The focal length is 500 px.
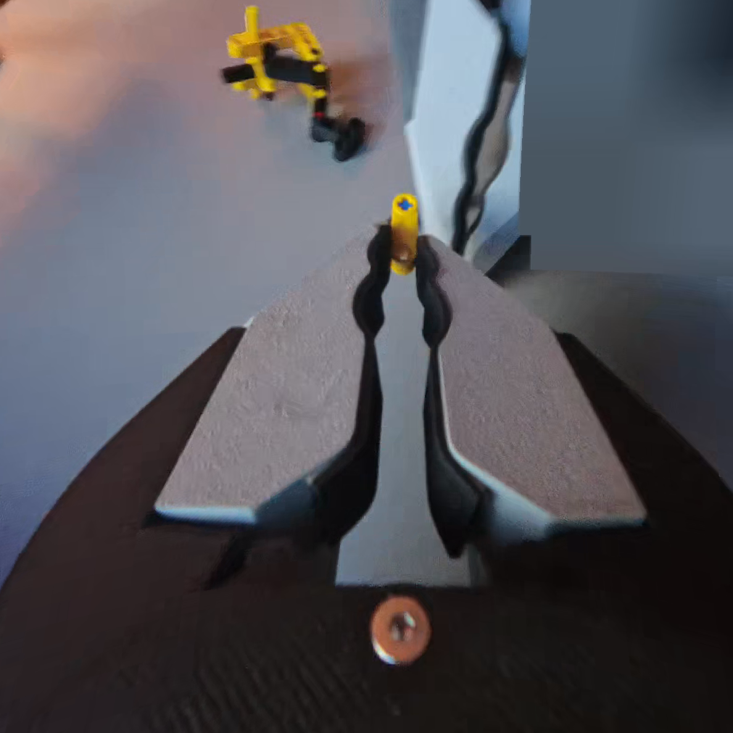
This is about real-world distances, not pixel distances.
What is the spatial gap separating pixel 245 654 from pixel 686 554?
0.051 m

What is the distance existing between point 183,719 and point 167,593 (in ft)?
0.048

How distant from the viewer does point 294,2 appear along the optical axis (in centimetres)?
28.8

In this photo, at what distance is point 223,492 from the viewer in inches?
2.84

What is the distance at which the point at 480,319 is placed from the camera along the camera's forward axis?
96mm

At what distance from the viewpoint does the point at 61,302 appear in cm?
22.8

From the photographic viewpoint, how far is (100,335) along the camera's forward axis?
0.217 metres

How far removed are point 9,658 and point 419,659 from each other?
1.66 inches

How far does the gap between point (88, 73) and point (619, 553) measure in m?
0.370

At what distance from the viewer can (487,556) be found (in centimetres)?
7.7

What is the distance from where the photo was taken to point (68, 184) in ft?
0.844

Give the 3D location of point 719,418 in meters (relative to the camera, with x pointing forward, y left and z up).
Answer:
(0.157, -0.115, -0.016)

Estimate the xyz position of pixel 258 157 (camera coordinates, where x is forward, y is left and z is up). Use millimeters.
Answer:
(241, 53, 107)

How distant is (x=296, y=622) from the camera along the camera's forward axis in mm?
56

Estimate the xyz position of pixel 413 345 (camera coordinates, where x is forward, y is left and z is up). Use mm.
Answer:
(188, -19, 10)

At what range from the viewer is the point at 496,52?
0.457 ft

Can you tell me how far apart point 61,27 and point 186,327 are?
276 millimetres
